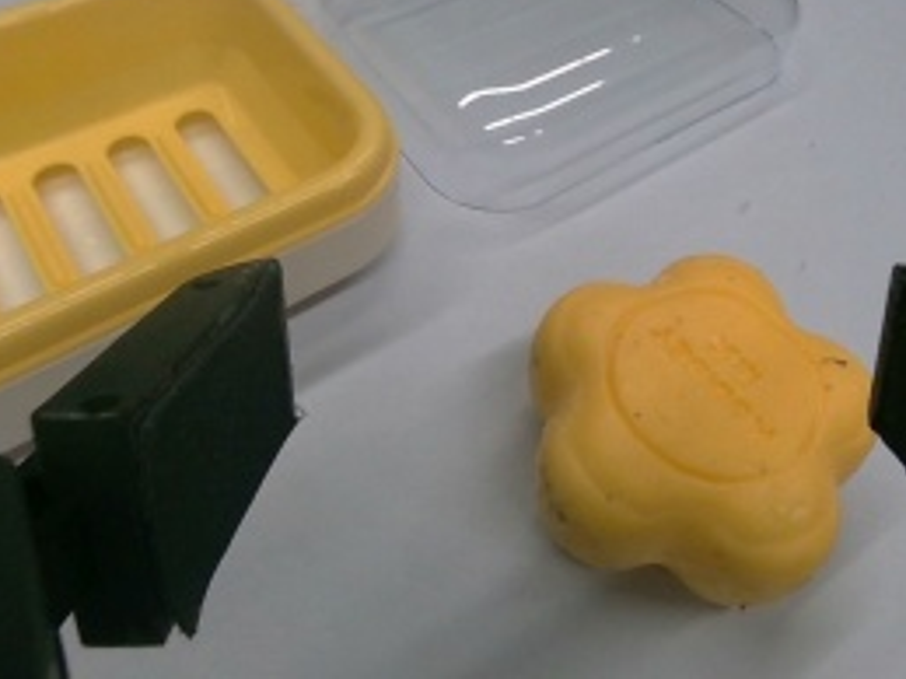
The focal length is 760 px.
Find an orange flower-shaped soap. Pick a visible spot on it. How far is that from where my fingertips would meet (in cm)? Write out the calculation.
Where the fingertips would meet: pixel (572, 310), depth ≈ 11.4 cm
Orange flower-shaped soap: pixel (701, 425), depth ≈ 12.5 cm
Forward = object depth - fingertip depth = 12.5 - 11.4 = 1.1 cm
Right of the fingertips ≈ 2.2 cm
Down from the fingertips ≈ 2.0 cm
Straight-line distance = √(forward² + right² + down²) = √(1.1² + 2.2² + 2.0²) = 3.2 cm
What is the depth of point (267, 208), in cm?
14.4
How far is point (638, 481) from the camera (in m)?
0.121
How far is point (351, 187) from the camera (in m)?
0.152
